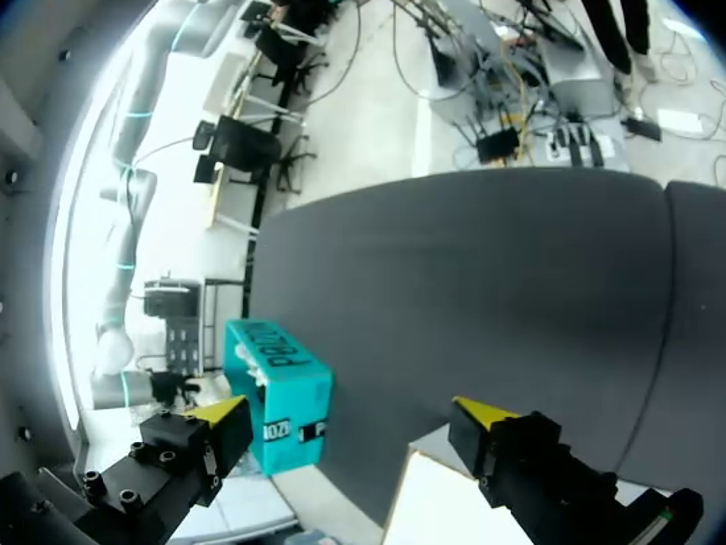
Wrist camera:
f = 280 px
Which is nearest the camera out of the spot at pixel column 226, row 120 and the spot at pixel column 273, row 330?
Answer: spot at pixel column 273, row 330
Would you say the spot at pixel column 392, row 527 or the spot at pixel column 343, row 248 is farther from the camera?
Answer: spot at pixel column 343, row 248
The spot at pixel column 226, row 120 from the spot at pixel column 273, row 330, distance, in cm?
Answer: 200.2
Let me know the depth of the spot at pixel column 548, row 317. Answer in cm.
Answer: 27.9
